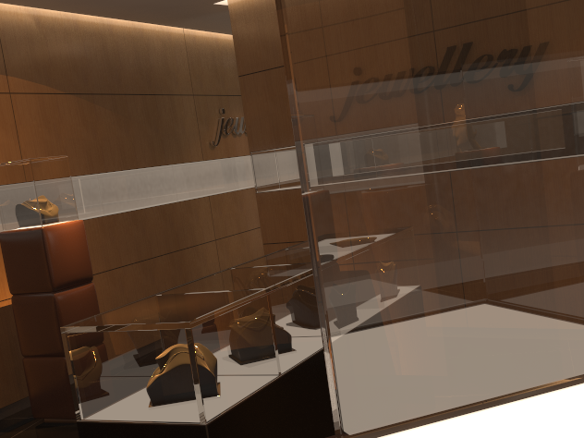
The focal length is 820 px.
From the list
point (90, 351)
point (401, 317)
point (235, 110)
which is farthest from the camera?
point (235, 110)

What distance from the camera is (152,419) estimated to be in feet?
9.76

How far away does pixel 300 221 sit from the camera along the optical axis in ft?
26.0

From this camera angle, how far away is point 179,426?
292 centimetres

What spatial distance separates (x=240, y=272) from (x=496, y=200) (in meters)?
3.64

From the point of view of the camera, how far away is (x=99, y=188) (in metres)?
7.79

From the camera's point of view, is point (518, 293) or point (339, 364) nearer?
point (518, 293)

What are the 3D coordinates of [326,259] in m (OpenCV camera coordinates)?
(0.03, 0.03, 0.62)

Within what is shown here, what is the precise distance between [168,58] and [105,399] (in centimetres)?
646

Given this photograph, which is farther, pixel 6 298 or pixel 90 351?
pixel 6 298

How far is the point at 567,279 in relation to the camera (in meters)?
0.35

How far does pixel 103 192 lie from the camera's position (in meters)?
7.84

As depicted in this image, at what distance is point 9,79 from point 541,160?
23.3ft

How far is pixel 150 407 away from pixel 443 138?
2.71 meters

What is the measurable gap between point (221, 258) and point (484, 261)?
30.2 ft

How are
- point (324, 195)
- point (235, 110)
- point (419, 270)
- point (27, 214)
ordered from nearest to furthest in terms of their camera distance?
1. point (419, 270)
2. point (324, 195)
3. point (27, 214)
4. point (235, 110)

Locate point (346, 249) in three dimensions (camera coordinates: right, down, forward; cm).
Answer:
(4, 2, 58)

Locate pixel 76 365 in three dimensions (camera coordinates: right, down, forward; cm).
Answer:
(-83, 56, 311)

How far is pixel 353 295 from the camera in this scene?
58cm

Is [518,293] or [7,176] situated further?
[7,176]

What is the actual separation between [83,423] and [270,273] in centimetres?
113

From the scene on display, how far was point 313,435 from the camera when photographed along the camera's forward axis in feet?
11.8

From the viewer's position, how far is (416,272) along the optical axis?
48 centimetres
